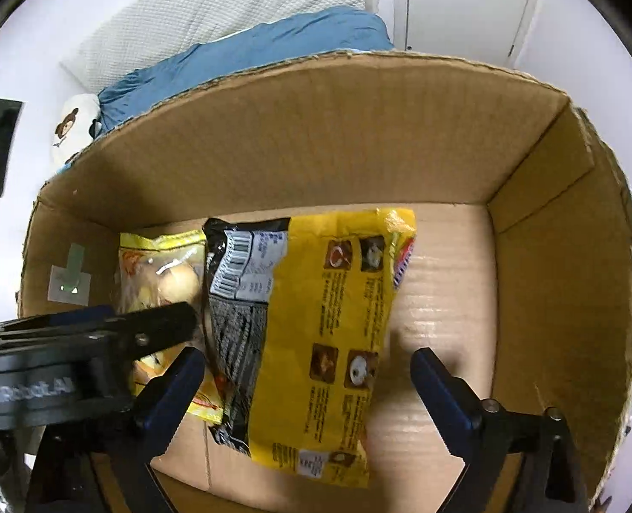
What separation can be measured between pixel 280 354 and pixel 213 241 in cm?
7.2

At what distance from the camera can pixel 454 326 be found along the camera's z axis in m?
0.137

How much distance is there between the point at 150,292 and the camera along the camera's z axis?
13.3 cm

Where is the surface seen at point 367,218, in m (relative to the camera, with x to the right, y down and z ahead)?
(0.024, -0.018, 0.121)

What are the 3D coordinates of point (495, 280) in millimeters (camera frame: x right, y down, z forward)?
(115, 13, 139)

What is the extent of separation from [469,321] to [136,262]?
212 millimetres

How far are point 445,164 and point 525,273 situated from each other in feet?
0.244

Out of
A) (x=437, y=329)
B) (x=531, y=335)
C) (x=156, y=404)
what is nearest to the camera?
(x=156, y=404)

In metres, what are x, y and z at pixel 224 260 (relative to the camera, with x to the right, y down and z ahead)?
(-0.049, 0.002, 0.136)

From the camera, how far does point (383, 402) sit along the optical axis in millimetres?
136

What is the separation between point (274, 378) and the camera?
11.7cm

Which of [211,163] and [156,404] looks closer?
[156,404]

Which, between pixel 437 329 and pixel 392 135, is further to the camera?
pixel 437 329

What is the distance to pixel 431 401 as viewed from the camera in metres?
0.083

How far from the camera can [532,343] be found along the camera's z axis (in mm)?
98

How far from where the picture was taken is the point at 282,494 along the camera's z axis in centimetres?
13.3

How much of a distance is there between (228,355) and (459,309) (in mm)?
136

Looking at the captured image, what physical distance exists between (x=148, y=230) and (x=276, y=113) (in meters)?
0.166

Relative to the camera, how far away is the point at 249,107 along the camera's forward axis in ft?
0.285

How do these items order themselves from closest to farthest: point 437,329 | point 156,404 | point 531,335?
point 156,404, point 531,335, point 437,329

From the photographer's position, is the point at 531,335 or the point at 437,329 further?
the point at 437,329

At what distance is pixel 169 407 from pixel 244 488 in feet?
0.489

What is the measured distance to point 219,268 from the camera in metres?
0.136
